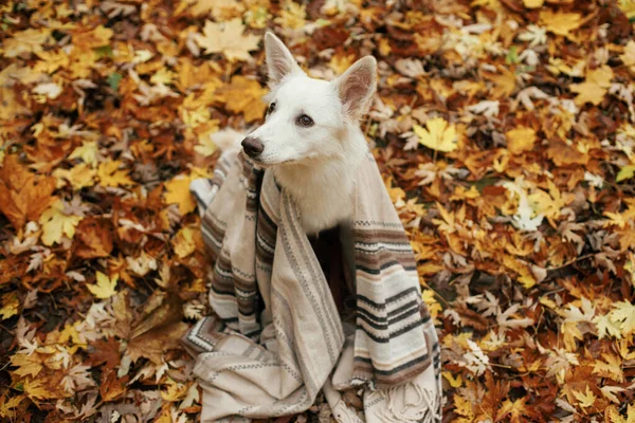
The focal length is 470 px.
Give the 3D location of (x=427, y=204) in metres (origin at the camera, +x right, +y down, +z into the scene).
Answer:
(0.77, -0.05, 3.30)

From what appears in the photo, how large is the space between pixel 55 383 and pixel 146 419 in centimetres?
54

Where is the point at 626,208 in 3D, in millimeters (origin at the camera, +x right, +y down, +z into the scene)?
(2106, -18, 3188)

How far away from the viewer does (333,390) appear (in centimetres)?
252

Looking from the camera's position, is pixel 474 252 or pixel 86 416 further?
pixel 474 252

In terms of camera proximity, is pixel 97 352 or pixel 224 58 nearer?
pixel 97 352

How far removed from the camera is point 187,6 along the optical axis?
435 cm

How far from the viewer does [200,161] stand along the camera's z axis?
351 cm

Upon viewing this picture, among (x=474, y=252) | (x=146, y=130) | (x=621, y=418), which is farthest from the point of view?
(x=146, y=130)

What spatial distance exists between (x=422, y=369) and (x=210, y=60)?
3.08 m

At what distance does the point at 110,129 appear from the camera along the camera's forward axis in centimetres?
359

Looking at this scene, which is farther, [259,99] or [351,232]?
[259,99]

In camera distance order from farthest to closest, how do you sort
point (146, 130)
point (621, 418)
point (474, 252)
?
point (146, 130) → point (474, 252) → point (621, 418)

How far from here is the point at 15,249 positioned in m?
2.93

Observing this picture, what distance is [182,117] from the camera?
371 centimetres

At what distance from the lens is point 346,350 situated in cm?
261

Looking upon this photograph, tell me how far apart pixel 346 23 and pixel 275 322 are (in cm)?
293

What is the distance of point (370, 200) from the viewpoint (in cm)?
235

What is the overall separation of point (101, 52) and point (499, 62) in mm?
3424

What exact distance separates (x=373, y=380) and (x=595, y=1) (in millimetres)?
3911

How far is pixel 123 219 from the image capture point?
10.2 feet

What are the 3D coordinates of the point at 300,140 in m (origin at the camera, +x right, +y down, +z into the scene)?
(-0.07, -0.31, 2.00)

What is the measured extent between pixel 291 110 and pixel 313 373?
4.43ft
